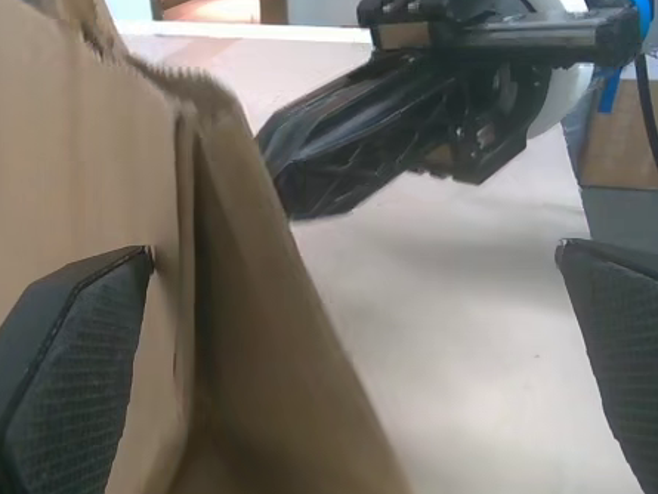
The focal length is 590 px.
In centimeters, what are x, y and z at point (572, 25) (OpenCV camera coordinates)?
(6.2, -5.6, 14.7)

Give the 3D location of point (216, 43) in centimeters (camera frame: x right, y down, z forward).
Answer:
(-14.1, -25.6, 72.0)

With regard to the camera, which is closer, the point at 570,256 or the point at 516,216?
the point at 570,256

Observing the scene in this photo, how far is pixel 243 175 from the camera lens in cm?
9.0

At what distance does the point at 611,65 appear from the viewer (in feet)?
0.493

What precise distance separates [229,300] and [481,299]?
0.608 feet

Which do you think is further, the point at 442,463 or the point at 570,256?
the point at 442,463

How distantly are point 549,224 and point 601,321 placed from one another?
0.816ft

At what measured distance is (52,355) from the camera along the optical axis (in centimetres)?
6.4

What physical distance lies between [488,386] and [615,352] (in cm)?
13.9

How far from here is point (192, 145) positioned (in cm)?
8.8

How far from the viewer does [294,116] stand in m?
0.154

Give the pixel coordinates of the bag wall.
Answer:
(53,173)

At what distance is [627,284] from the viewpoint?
3.26 inches

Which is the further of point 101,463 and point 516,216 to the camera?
point 516,216

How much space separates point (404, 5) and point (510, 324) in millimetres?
143

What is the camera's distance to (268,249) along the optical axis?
0.096 meters

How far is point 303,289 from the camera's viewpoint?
10.0 centimetres
